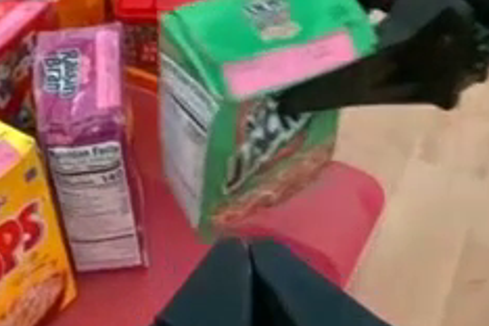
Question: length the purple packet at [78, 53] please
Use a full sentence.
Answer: The length of the purple packet at [78, 53] is about 12.8 cm.

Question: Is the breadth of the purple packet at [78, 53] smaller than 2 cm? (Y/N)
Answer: N

